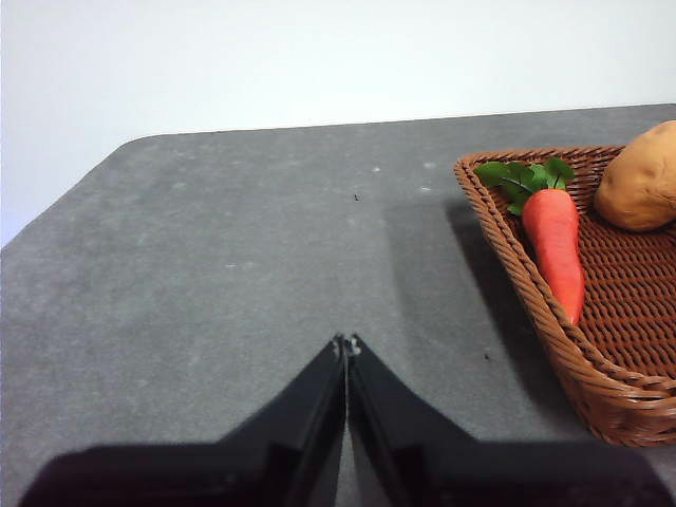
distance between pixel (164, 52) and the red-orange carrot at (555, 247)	60 cm.
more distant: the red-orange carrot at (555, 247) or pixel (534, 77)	Pixel (534, 77).
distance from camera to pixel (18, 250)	44 cm.
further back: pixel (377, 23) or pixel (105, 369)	Pixel (377, 23).
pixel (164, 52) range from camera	68 cm.
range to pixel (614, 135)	63 cm.
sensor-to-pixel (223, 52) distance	68 cm.
